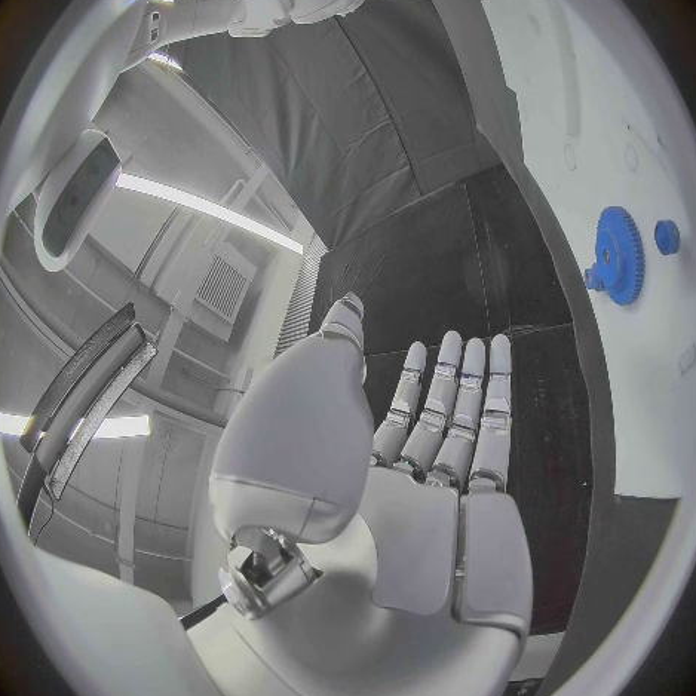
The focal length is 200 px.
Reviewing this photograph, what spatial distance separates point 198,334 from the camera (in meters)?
1.637

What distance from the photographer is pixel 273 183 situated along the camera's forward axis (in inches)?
82.96

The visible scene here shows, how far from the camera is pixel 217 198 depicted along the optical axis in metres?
1.617

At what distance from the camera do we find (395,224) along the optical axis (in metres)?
1.024

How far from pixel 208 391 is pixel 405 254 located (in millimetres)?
2015

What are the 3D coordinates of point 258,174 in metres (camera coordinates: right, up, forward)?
(-1.017, 1.580, 1.826)

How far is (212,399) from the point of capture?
5.779ft

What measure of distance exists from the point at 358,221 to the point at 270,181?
5.579ft

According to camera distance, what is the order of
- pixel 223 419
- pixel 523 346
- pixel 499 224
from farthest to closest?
pixel 223 419
pixel 499 224
pixel 523 346

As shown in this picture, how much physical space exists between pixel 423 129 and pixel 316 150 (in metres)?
0.580

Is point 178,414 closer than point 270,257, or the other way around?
point 178,414

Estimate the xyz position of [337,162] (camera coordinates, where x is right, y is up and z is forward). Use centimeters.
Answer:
(-6.1, 83.9, 94.7)

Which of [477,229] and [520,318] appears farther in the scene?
[477,229]

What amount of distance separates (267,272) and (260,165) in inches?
42.02

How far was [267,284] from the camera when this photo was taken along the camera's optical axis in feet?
7.065

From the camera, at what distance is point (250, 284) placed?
1.973 m

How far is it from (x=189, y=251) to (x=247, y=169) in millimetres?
1068

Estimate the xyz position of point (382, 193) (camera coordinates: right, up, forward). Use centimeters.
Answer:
(19.6, 72.1, 102.5)

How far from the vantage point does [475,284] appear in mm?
659

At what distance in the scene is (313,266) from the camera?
152.4 centimetres

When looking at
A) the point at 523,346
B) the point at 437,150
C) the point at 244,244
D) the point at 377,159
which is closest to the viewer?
the point at 523,346

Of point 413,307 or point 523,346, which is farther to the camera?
point 413,307

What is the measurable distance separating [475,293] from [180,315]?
78.43 inches
